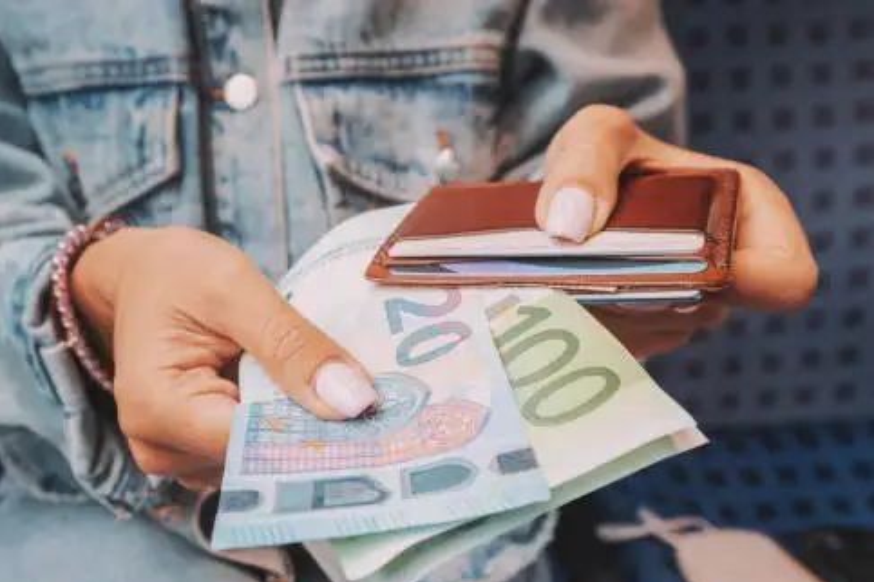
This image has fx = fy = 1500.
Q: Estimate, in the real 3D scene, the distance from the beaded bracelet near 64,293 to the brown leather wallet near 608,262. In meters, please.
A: Somewhere around 0.168 meters.
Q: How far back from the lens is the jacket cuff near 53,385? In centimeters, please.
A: It's roughly 47.7 centimeters from the lens.
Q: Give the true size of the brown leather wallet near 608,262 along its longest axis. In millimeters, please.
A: 102 millimeters or so.
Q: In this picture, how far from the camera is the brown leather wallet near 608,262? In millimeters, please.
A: 425 millimeters or so.
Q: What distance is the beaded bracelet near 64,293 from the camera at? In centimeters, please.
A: Its depth is about 46.9 centimeters.
